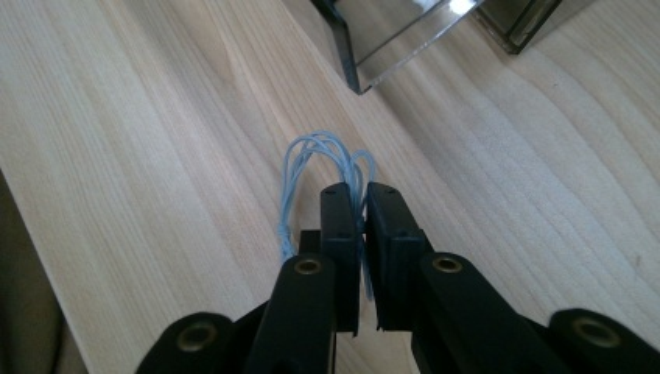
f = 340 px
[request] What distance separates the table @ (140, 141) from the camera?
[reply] It's 161 mm away.
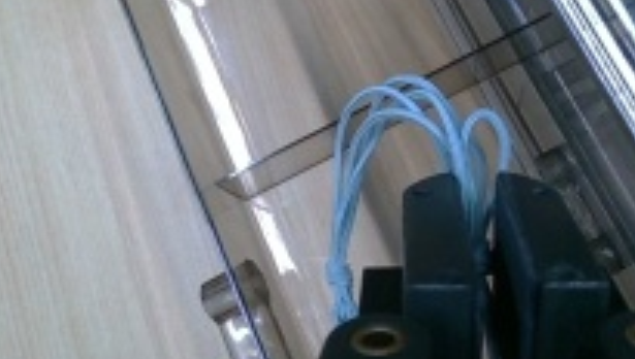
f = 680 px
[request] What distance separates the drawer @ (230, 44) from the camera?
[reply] It's 260 mm away.
